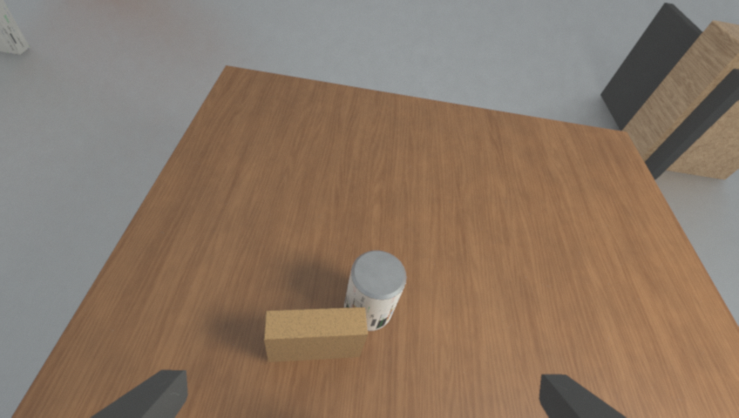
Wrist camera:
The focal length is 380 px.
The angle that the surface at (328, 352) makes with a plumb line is 0 deg.
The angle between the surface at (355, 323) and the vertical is 90 deg.
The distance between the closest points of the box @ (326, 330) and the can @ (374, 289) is 4 millimetres.
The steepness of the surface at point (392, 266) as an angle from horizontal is 0 deg.
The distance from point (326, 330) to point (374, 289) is 77 millimetres.
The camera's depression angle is 50 deg.
